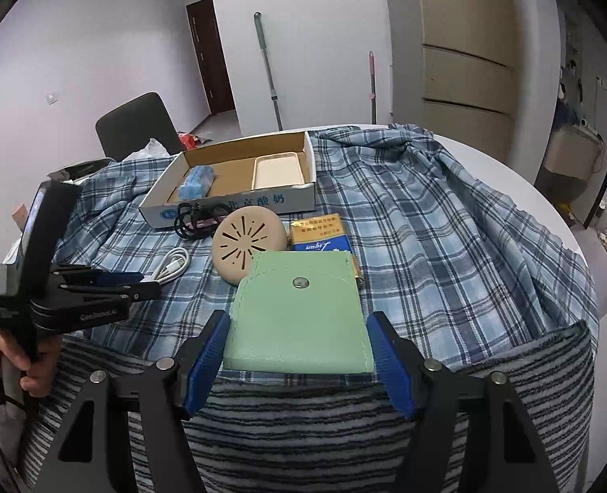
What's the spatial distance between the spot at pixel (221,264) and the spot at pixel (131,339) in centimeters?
12.6
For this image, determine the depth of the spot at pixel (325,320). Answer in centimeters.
12.0
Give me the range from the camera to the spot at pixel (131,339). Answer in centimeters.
19.3
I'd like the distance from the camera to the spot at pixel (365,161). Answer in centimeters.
37.7
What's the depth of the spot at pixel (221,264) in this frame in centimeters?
23.2
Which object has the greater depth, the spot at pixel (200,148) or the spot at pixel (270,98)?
spot at pixel (270,98)
